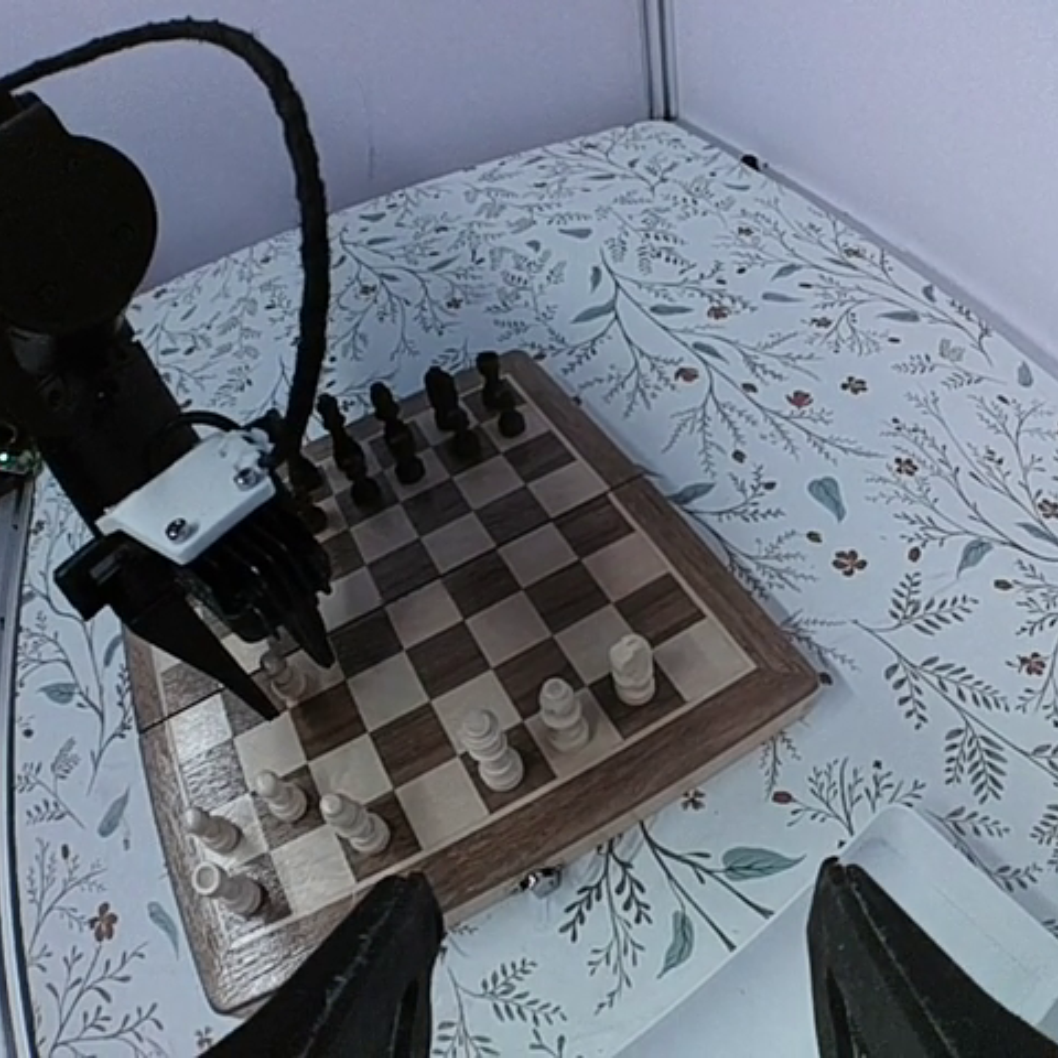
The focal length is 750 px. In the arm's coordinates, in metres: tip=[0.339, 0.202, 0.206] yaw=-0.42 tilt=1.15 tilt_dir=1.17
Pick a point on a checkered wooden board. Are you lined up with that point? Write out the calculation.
Checkered wooden board: pixel (497, 578)
Spot straight below the gripper: (652, 1005)
Offset right in the picture ≈ -0.065 m
Offset up in the picture ≈ 0.189 m
Picture right, in the arm's axes = (cos(yaw), sin(yaw)) = (cos(-0.42), sin(-0.42)) = (0.913, -0.408)
Picture up, in the arm's axes = (-sin(yaw), cos(yaw)) = (0.408, 0.913)
Move = offset right * picture right + offset up * picture up = -0.065 * (0.913, -0.408) + 0.189 * (0.408, 0.913) = (0.018, 0.199) m
New position = tip + move = (0.339, 0.202) + (0.018, 0.199) = (0.357, 0.401) m
Distance to move = sqrt(0.018^2 + 0.199^2) = 0.200 m
Lined up (within 0.02 m)? 0.200 >= 0.02, so no
